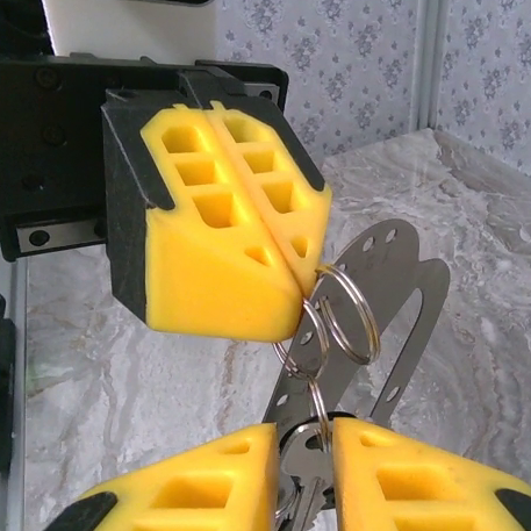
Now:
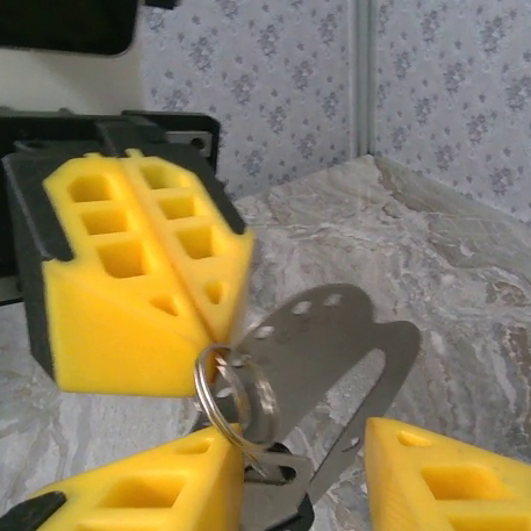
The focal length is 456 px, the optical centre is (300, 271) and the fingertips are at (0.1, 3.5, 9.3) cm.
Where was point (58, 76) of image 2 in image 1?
[141, 24]
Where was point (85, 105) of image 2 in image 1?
[164, 54]
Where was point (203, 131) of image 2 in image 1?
[273, 84]
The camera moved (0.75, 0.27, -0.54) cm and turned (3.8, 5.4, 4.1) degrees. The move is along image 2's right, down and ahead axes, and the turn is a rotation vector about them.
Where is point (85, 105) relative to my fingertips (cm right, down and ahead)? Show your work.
Same point in image 1: (164, 54)
Lens distortion: too large to triangulate
Estimated depth ≈ 14.2 cm
Right of the camera = (x − centre x) × depth ÷ focal length = (85 − 300) × 14.2 ÷ 456 = -6.7 cm
Down from the camera = (y − centre y) × depth ÷ focal length = (105 − 271) × 14.2 ÷ 456 = -5.2 cm
From the fingertips = (right, down, depth) − fingertips = (-6.7, -5.2, 14.2) − (0.1, 3.5, 9.3) = (-6.8, -8.7, 4.9) cm
Between the fingers? no
